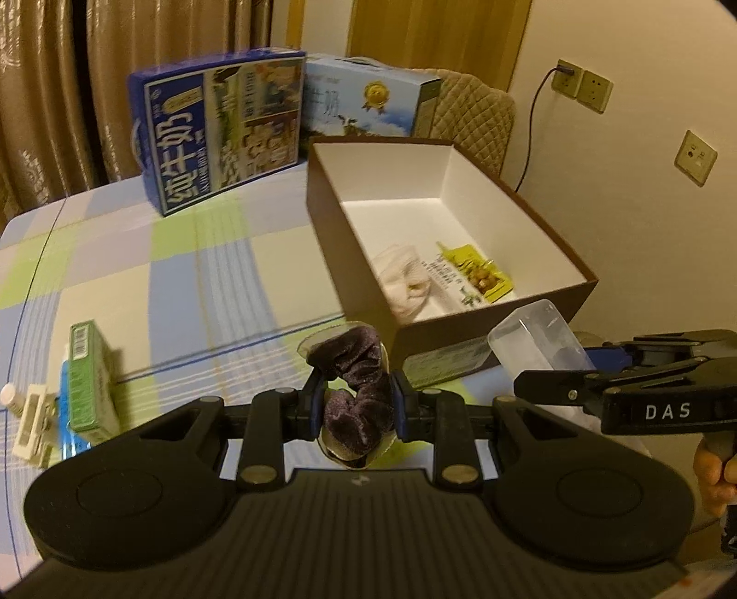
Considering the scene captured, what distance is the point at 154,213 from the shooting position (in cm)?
47.7

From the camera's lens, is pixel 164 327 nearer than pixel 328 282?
Yes

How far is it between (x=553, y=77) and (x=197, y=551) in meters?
1.00

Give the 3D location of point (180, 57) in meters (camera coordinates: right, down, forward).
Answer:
(-0.738, -0.965, 1.030)

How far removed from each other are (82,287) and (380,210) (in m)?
0.47

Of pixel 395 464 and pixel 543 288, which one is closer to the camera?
pixel 395 464

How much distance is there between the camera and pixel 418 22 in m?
0.58

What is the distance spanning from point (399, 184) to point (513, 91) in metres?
0.59

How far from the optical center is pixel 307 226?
0.49 metres

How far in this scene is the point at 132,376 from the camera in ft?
0.95

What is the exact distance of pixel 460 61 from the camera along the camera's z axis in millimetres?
686

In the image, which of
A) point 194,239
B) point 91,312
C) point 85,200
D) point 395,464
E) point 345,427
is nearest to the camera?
point 345,427

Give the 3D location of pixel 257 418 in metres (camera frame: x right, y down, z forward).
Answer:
(-0.027, 0.033, 0.083)

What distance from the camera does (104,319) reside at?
0.33 m

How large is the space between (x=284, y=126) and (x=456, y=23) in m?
0.50

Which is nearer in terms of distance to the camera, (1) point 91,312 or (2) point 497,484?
(2) point 497,484

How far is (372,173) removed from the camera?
522 millimetres

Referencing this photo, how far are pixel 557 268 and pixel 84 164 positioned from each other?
164.9 centimetres

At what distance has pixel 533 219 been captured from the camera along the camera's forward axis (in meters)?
0.39

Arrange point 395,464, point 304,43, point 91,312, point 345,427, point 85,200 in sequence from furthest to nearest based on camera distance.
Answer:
1. point 304,43
2. point 85,200
3. point 91,312
4. point 395,464
5. point 345,427

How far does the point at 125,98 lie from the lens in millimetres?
1012

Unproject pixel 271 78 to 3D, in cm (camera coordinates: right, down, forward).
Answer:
(-14.0, -33.7, 45.5)

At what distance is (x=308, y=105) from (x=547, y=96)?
626mm
